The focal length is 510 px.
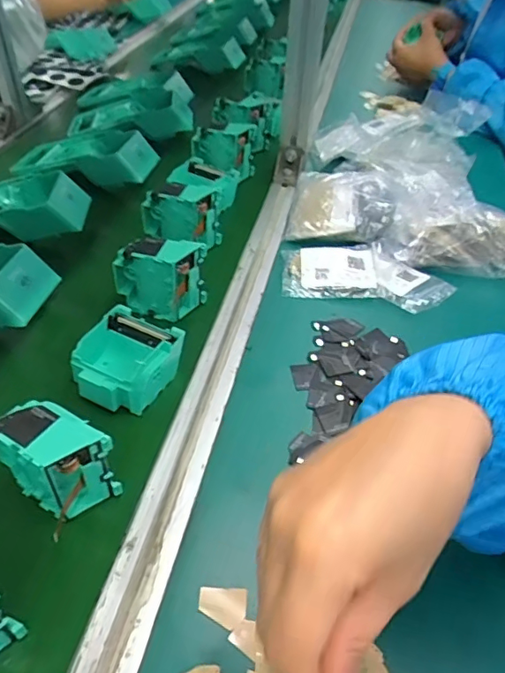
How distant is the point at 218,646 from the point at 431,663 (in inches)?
5.05

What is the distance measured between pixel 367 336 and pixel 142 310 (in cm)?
22.3

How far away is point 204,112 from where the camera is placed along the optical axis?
1.069 m

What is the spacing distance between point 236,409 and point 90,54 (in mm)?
882

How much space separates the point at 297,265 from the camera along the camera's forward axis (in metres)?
0.558

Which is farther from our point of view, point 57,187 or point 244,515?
point 57,187

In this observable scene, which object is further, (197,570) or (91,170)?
(91,170)

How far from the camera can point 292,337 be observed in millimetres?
489

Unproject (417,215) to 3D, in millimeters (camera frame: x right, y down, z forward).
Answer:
(191, -140, 590)

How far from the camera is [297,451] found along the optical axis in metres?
0.400

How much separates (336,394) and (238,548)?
0.157 meters

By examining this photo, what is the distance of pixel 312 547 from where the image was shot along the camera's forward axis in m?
0.177

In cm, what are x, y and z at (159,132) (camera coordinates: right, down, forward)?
(-14.2, -31.0, 77.4)

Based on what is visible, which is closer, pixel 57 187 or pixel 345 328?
pixel 345 328

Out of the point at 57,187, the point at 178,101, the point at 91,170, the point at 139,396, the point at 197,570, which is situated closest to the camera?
the point at 197,570

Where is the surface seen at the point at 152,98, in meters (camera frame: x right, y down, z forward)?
(-0.160, -0.379, 0.811)

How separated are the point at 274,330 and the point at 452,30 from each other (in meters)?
0.970

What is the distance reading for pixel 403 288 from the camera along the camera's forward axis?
1.805ft

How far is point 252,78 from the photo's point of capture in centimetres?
91.1

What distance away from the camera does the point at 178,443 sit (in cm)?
40.2

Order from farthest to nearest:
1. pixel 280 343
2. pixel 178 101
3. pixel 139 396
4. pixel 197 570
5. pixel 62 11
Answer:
1. pixel 62 11
2. pixel 178 101
3. pixel 280 343
4. pixel 139 396
5. pixel 197 570

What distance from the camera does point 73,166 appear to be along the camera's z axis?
25.66 inches

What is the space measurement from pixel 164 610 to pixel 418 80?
42.11 inches
